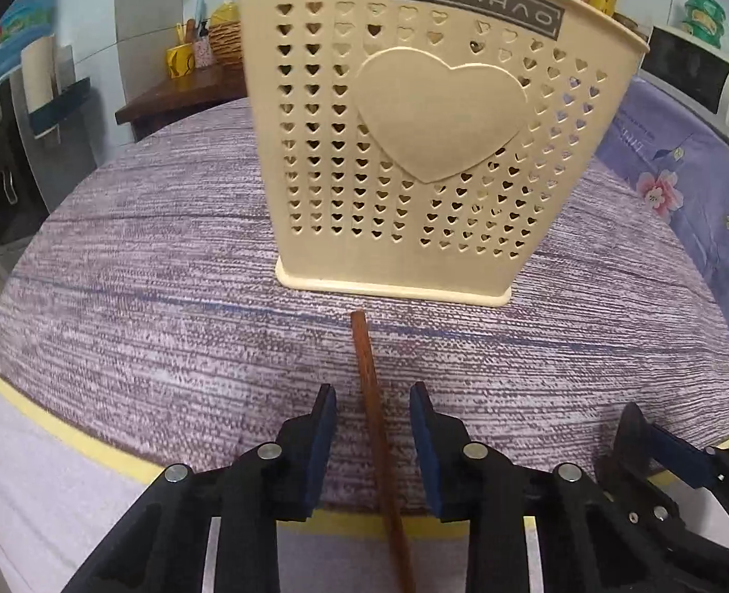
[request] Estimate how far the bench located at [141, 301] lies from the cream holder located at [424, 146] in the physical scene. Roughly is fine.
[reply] about 17 centimetres
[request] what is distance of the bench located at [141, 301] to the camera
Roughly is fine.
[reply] about 15 centimetres
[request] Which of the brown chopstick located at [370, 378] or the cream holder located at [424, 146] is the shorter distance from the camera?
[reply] the cream holder
